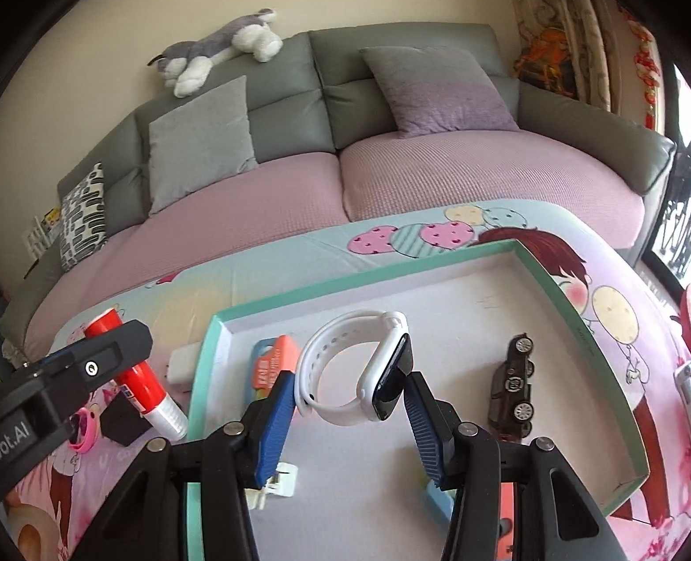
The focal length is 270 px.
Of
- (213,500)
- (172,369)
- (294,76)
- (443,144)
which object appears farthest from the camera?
(294,76)

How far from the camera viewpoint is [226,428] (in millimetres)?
71

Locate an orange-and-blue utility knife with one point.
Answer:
(272, 363)

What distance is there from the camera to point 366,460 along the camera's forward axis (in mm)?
140

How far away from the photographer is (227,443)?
0.07 m

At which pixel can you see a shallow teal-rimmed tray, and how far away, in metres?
(430, 263), 0.223 metres

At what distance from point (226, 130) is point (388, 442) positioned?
2.858ft

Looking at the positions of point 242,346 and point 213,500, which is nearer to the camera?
point 213,500

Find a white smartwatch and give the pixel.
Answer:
(355, 370)

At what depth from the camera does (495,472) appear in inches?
1.97

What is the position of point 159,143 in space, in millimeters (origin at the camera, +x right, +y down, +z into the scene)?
(-624, -483, 675)

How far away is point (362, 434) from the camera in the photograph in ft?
0.50

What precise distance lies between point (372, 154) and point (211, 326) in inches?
22.00

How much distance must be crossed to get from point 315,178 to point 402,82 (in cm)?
42.2

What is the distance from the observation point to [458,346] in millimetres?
184

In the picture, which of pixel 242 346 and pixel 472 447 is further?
pixel 242 346

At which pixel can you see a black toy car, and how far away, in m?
(512, 384), 0.125 m

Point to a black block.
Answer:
(121, 420)

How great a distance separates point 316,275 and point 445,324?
14.2 centimetres

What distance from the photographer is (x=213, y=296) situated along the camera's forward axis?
300 millimetres

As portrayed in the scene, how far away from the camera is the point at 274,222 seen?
44.1cm

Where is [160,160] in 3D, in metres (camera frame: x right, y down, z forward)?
(-0.600, -0.410, 0.674)
